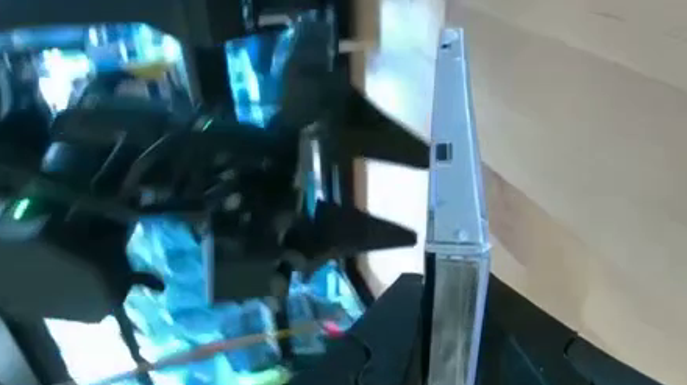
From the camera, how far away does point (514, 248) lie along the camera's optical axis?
0.325m

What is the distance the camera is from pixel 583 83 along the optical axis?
0.238 m

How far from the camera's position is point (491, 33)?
303mm

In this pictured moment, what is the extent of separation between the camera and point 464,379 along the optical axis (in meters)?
0.079

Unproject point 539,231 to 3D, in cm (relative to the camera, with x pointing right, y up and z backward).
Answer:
(11.9, -2.4, -29.5)

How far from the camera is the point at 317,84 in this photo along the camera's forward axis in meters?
0.258

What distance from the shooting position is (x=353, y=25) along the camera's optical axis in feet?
1.683

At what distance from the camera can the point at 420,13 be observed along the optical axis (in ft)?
1.244

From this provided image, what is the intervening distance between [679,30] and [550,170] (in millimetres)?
105

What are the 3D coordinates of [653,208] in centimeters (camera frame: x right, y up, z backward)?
(13.8, -0.7, -21.2)

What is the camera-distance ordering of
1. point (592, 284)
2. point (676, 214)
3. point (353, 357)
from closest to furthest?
1. point (353, 357)
2. point (676, 214)
3. point (592, 284)

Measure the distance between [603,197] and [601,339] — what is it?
0.081 metres

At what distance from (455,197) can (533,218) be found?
0.758 feet

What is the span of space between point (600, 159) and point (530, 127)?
55 mm

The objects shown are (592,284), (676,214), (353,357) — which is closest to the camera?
(353,357)

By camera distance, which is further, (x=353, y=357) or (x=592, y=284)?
(x=592, y=284)

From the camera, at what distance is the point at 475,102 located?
33.3cm

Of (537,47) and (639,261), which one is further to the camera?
(537,47)

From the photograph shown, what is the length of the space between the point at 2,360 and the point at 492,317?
2.900 meters

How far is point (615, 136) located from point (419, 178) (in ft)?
0.746

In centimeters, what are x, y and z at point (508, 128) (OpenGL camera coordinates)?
(10.2, 4.0, -30.5)

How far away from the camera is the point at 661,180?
0.205 metres

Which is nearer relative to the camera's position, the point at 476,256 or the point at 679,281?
the point at 476,256
